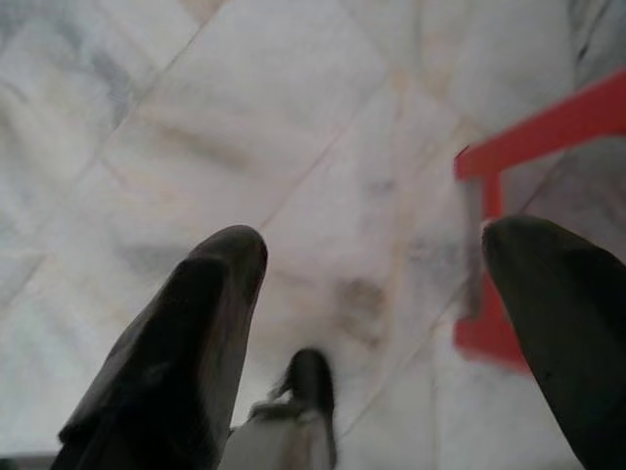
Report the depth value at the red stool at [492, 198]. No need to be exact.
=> about 21 inches
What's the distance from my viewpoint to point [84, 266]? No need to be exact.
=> about 27 inches
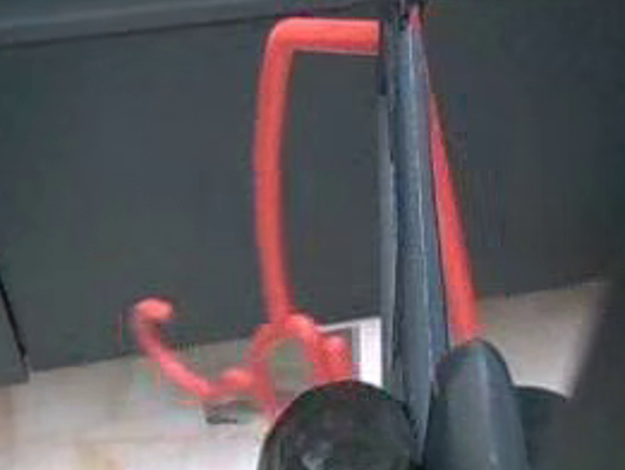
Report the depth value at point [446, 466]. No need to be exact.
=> about 3 inches
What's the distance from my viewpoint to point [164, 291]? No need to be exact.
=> about 35 inches
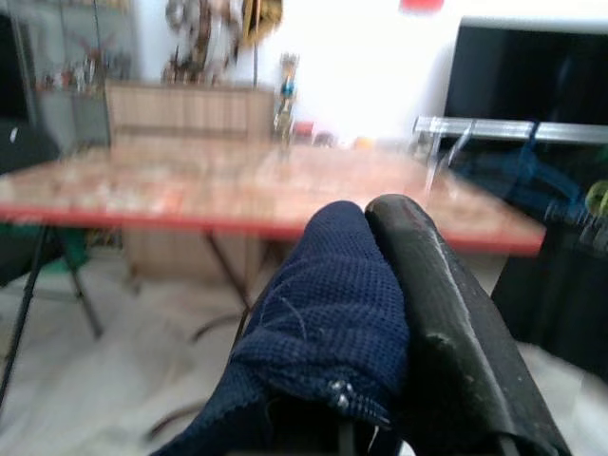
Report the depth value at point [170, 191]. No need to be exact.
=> about 25 inches
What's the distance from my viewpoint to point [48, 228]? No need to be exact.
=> about 42 inches
